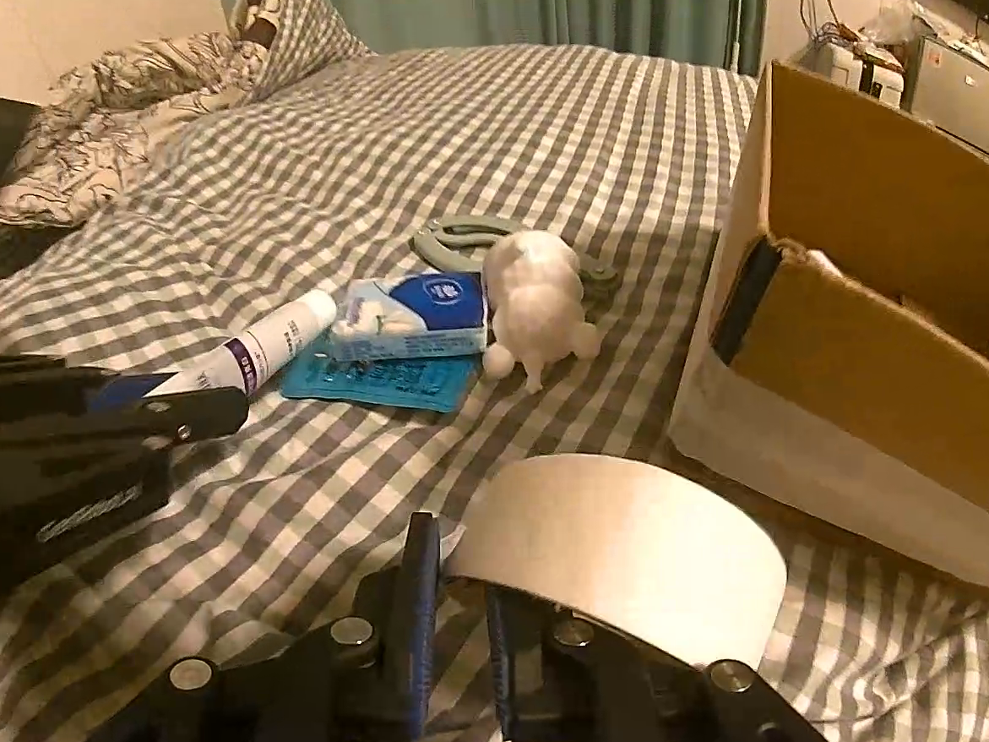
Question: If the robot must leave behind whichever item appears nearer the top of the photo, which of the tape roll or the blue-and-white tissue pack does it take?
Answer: The tape roll.

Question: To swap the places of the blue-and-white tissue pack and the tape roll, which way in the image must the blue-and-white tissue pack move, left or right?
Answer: Right.

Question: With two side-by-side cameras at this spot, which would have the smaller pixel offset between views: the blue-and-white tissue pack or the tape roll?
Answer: The blue-and-white tissue pack.

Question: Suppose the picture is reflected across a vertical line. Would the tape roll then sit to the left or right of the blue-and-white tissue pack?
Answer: Left.

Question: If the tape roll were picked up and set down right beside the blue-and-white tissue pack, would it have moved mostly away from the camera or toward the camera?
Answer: Away from the camera.

